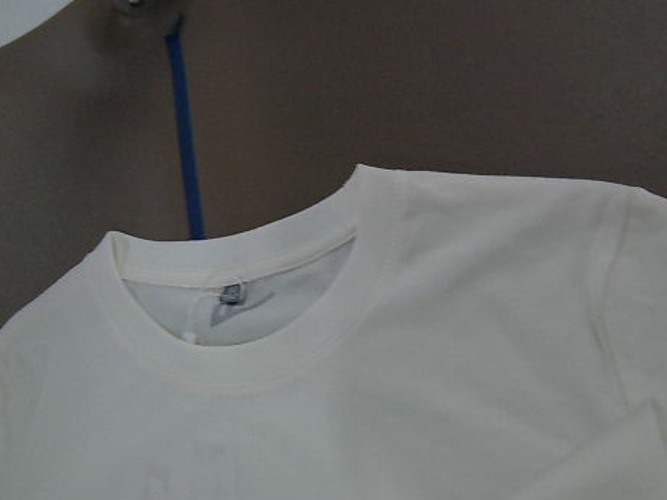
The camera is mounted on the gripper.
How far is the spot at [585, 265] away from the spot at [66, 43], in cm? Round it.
Approx. 38 centimetres
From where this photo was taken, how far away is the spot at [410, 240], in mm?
Approx. 331 millimetres
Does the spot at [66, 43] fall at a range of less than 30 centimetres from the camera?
No
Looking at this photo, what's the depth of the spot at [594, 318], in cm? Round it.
Approx. 29 centimetres
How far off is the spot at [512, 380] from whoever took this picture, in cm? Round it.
Approx. 29 centimetres
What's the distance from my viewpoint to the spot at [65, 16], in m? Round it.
Approx. 0.48 metres
